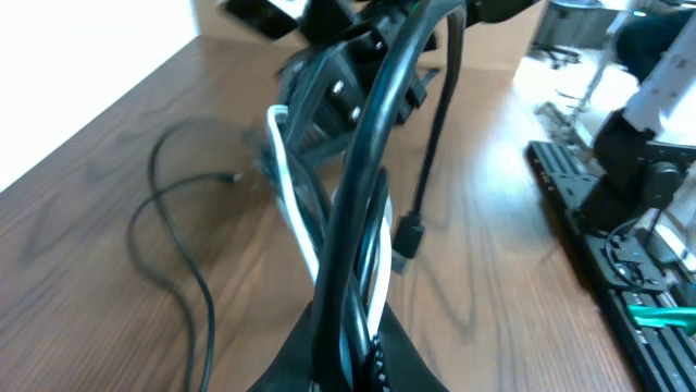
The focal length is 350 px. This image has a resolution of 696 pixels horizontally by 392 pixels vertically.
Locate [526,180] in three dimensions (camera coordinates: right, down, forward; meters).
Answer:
(0.280, -0.026, 0.559)

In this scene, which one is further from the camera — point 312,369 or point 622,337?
point 622,337

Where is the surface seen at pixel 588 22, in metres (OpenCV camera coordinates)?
(2.192, -1.600, 3.214)

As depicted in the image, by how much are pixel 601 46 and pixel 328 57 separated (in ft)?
13.450

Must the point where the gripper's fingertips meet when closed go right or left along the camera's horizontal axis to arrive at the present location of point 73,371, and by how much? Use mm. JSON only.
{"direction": "left", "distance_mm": 236}

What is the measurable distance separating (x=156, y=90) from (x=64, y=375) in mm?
533

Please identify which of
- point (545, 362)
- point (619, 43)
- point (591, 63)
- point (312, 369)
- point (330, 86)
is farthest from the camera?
point (591, 63)

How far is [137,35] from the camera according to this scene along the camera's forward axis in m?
0.671

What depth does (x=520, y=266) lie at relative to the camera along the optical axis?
1.404 feet

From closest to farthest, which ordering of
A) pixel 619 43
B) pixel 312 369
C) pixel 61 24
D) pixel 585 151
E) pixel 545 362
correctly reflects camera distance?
pixel 312 369 < pixel 545 362 < pixel 61 24 < pixel 619 43 < pixel 585 151

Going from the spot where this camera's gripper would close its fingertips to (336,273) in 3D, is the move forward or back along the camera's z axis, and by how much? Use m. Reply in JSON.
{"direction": "back", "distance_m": 0.028}

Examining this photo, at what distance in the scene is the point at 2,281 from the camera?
0.355 meters

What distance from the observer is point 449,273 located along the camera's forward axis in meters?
0.410

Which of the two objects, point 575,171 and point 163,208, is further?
point 575,171

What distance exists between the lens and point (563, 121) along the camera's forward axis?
8.350 feet

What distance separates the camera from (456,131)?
2.144 feet

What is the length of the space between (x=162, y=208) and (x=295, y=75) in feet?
1.036

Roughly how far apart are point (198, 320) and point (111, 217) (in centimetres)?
19.5

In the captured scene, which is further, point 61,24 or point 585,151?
point 585,151

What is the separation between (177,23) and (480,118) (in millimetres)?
702

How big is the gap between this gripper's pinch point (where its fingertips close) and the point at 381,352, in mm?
28

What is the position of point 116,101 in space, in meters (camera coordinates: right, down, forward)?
(-0.421, -0.170, 0.630)

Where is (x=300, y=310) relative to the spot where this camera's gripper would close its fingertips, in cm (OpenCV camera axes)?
(-5.0, 8.3, 26.5)

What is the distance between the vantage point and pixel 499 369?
332mm

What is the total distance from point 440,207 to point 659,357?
27.1 centimetres

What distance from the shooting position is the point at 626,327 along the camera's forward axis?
0.357 m

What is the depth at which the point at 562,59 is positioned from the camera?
335.5cm
